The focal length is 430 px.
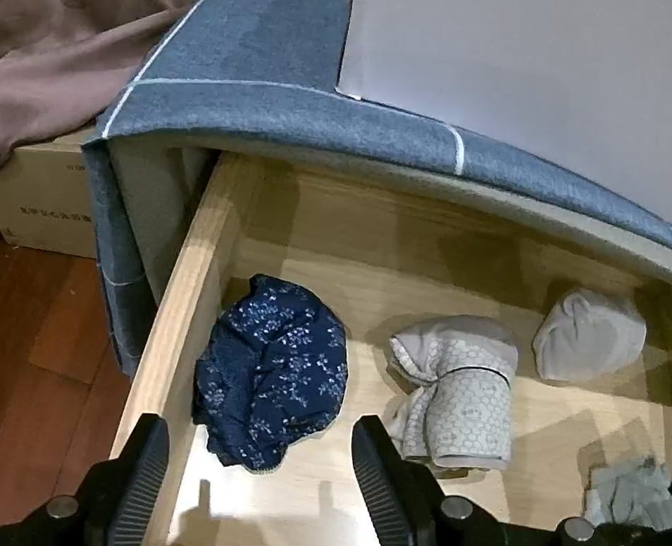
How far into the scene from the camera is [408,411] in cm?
22.1

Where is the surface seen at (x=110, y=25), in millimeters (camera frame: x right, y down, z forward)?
(-274, -332, 440)

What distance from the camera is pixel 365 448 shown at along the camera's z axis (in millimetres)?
105

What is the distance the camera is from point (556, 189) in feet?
0.51

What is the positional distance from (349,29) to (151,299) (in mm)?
200

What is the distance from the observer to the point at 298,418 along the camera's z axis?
19.8 centimetres

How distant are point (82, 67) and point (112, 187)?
0.41m

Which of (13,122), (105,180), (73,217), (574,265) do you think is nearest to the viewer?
(105,180)

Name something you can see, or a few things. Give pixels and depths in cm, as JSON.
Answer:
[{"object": "open drawer", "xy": [189, 272], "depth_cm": 18.3}]

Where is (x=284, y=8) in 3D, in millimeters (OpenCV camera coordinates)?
(-22, -144, 203)

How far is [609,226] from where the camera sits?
16.1 centimetres

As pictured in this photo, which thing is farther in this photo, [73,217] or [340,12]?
[73,217]

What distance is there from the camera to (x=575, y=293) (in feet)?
0.84

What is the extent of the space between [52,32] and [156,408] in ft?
1.85

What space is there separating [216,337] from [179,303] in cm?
5.0

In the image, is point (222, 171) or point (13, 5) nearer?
point (222, 171)

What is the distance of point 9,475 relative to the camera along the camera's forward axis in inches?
15.46

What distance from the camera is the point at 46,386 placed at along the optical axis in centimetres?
47.2
